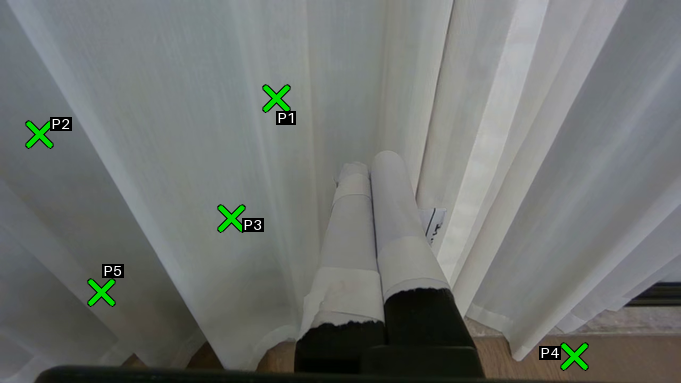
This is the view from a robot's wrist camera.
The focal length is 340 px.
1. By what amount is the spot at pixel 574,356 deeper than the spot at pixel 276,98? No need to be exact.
Estimated 46 centimetres.
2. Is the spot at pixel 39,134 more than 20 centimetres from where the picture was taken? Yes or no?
yes
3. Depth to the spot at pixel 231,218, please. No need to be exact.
The depth is 57 centimetres.
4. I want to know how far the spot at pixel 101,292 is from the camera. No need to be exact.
That's 62 centimetres.
